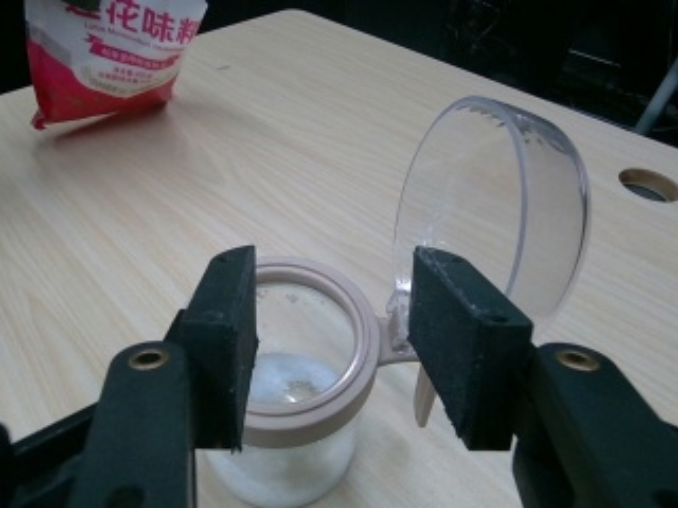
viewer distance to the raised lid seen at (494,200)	16.4 cm
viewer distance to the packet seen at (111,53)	36.3 cm
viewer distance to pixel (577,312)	31.8 cm
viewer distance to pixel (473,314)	7.4 cm
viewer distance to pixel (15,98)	46.4 cm
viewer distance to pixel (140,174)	38.6 cm
